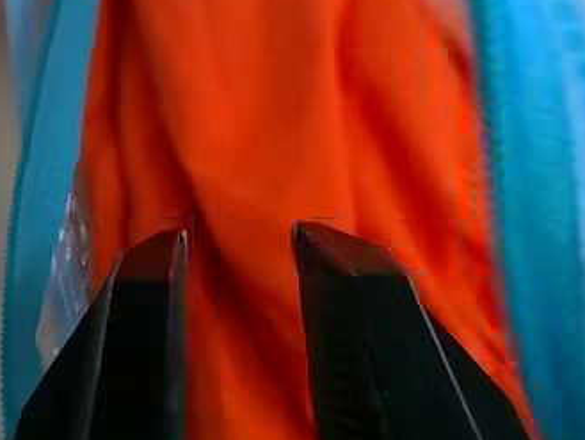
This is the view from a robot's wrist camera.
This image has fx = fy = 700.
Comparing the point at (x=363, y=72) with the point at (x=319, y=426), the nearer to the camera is the point at (x=319, y=426).
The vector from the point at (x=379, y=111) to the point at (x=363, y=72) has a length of 1.0 cm.
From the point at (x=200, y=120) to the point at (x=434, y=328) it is 7.0 cm.
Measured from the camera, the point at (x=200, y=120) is 12.8 cm away.
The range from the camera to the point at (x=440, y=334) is 7.3 cm.
